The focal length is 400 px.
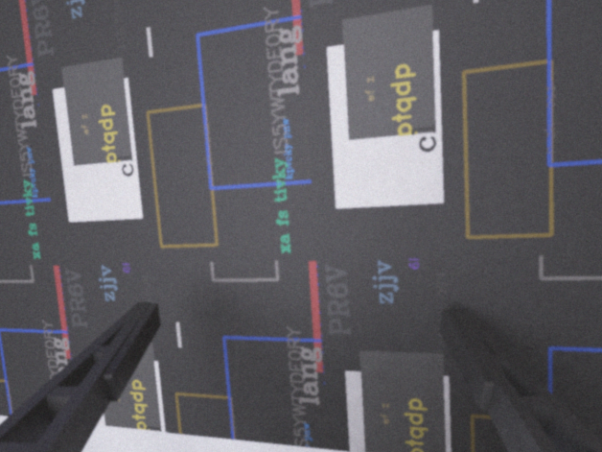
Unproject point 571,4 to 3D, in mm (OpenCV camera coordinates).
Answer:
(63, -51, 92)

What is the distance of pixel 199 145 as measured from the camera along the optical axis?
0.119m

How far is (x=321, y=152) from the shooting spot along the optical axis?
0.361 feet

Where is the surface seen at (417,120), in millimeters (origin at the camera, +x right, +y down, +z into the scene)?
(30, -27, 103)

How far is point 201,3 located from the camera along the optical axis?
0.373ft

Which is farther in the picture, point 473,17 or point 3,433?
point 473,17

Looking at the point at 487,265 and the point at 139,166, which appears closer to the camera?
the point at 487,265

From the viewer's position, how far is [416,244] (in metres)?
0.107

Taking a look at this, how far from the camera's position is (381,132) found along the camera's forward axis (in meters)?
0.106

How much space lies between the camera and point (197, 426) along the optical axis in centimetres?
13.0

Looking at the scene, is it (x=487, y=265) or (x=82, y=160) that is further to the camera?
(x=82, y=160)

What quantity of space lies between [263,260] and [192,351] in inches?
1.56

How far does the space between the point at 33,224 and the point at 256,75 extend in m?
0.094

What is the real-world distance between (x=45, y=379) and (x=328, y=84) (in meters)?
0.142

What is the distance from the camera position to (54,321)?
14.0 centimetres

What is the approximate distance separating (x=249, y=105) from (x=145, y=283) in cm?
6.6

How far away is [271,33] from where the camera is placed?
11.0 cm

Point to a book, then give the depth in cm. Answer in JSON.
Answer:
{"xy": [305, 207], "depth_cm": 11.3}
